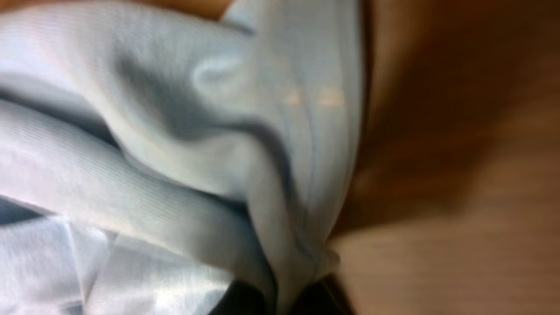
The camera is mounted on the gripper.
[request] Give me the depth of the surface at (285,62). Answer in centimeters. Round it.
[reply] 8 cm
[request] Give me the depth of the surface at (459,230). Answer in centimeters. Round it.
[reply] 8 cm
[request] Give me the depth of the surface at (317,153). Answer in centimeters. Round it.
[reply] 8 cm
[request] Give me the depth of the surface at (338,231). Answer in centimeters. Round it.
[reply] 9 cm
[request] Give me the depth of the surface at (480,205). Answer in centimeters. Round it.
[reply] 7 cm
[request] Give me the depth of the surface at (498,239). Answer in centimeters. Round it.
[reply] 8 cm
